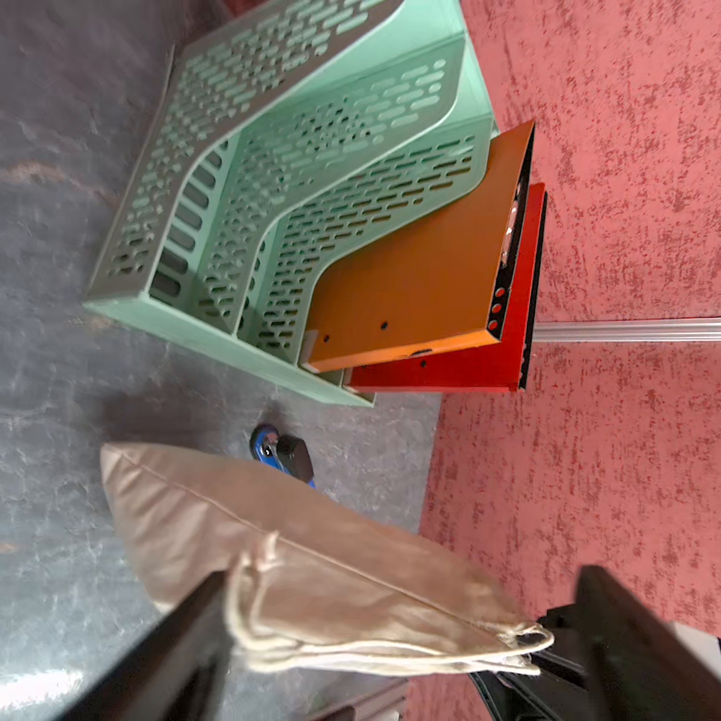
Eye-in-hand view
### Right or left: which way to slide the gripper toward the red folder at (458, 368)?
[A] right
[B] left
[A] right

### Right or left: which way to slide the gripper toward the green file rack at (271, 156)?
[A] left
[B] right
[A] left

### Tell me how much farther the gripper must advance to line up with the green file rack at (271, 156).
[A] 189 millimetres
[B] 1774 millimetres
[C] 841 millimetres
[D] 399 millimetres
[D] 399 millimetres

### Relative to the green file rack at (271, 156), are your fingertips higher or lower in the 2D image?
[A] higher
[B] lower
[B] lower

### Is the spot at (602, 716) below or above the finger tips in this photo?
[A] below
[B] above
[A] below

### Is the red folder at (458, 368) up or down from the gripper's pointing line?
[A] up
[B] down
[B] down

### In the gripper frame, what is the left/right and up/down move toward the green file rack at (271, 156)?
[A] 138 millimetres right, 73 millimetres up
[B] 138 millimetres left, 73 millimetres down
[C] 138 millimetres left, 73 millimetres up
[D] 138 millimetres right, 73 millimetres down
[C] 138 millimetres left, 73 millimetres up

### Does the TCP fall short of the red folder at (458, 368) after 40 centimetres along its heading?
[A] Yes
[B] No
[B] No

